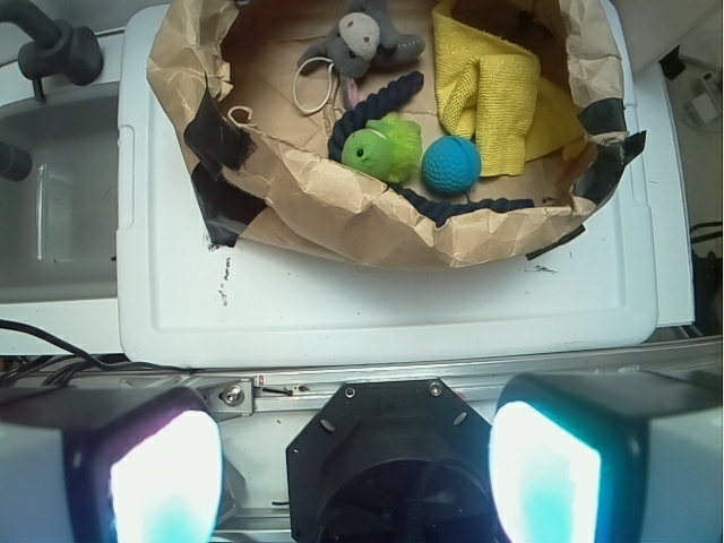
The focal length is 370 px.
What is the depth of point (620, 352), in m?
0.280
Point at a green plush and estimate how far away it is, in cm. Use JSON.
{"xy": [382, 151], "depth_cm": 24.6}
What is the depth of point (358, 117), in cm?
26.7
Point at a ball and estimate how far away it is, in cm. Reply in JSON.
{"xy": [451, 166], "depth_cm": 25.0}
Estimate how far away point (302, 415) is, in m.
0.289
